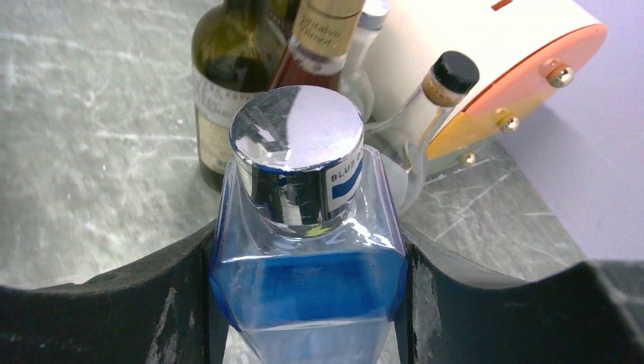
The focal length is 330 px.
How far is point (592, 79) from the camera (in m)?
0.452
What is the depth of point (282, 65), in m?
0.179
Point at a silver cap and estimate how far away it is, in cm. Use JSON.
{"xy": [298, 129], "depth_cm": 8.2}
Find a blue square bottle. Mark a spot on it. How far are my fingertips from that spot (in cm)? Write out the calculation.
Where the fingertips would meet: pixel (315, 221), depth ≈ 14.9 cm
Blue square bottle: pixel (307, 265), depth ≈ 9.4 cm
Ahead = object depth - fingertip depth = 9.4 - 14.9 = -5.5 cm
Right of the fingertips ≈ 0.0 cm
Down from the fingertips ≈ 0.6 cm
Straight-line distance = sqrt(ahead^2 + right^2 + down^2) = sqrt((-5.5)^2 + 0.0^2 + 0.6^2) = 5.5 cm
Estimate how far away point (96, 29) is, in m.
0.452
